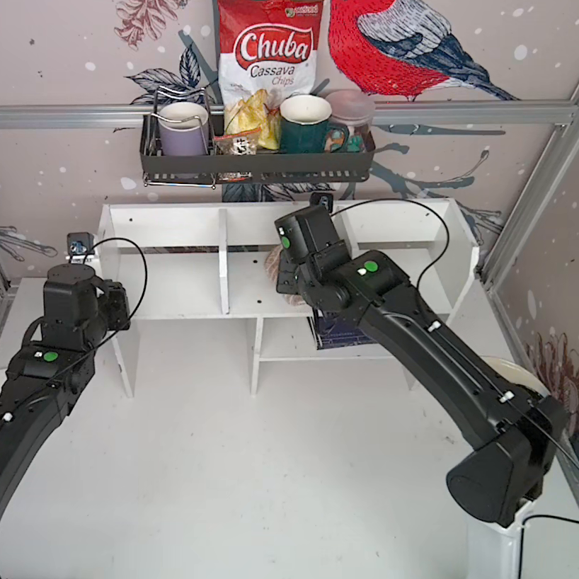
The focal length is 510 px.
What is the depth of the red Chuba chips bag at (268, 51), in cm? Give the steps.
True size ≈ 16.8 cm
Edges: (218, 51), (318, 51)
Apparent size = 318 - 218 = 100 px
Distance from the camera = focal length * true size / apparent size = 510 * 16.8 / 100 = 85.7 cm
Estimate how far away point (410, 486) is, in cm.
91.0
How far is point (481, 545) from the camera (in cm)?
59.3
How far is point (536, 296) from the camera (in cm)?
112.2
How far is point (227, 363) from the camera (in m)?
1.082
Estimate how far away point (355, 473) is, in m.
0.921
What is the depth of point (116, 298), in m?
0.728
